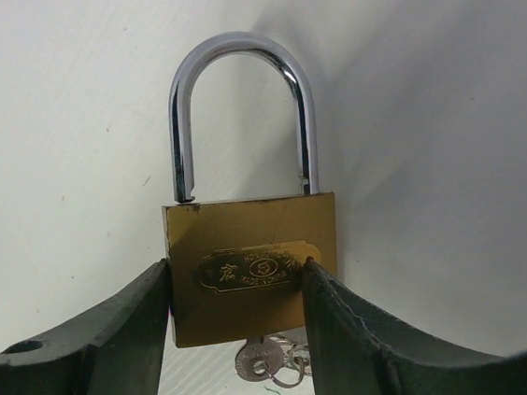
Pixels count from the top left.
Along the viewing direction, how far away is the small key @ (260, 362)? Tell me briefly.
Answer:
From where the picture was taken, the small key @ (260, 362) is about 0.168 metres away.
Along the viewing direction, how far away is the steel shackle? Tell me briefly.
Answer:
From where the picture was taken, the steel shackle is about 0.163 metres away.
Along the viewing direction, how far away is the padlock? Tell me briefly.
Answer:
From where the picture was taken, the padlock is about 0.147 metres away.
Can you estimate how wide the padlock actually is? Tell me briefly.
Answer:
Measured across, the padlock comes to 0.055 metres.
Check the length of the padlock. Tell me briefly.
Answer:
Physically, the padlock is about 0.121 metres in length.
